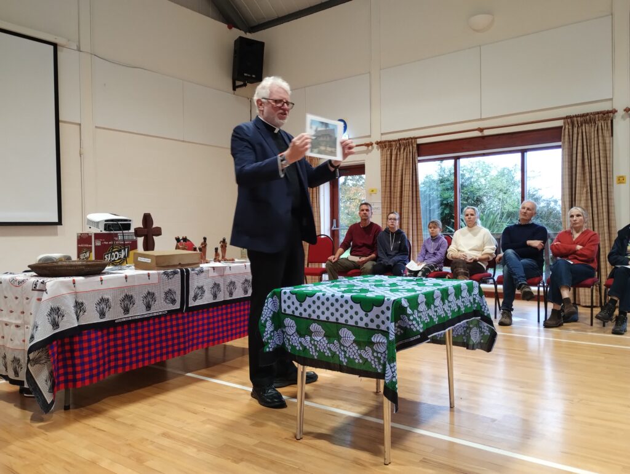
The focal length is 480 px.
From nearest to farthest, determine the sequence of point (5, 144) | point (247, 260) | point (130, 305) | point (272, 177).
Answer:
point (272, 177), point (130, 305), point (247, 260), point (5, 144)

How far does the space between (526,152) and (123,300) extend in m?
5.41

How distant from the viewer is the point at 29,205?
18.4 ft

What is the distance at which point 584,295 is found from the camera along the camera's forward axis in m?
5.45

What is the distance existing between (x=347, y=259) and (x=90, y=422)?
3802mm

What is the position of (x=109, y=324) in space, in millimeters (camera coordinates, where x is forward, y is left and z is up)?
(2418, 1035, -444)

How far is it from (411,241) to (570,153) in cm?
226

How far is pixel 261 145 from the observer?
7.54 feet

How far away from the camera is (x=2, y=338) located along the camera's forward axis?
2441 mm

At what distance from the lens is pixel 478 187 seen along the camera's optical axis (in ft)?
21.7

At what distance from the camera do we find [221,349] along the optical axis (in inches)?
142

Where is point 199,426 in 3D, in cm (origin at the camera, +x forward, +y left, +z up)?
(210, 51, -83)

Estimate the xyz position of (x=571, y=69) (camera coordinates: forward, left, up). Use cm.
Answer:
(562, -301, 196)

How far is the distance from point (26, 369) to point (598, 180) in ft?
18.5

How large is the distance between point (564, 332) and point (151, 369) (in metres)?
3.32

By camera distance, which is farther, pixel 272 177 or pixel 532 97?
pixel 532 97

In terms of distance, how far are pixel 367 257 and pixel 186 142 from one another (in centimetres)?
373

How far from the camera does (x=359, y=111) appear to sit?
24.2 feet

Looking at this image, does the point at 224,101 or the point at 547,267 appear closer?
the point at 547,267

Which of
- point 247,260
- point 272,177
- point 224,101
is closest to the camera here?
point 272,177

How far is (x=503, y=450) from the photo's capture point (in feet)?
5.97

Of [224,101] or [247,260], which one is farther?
[224,101]

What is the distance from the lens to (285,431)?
204 centimetres
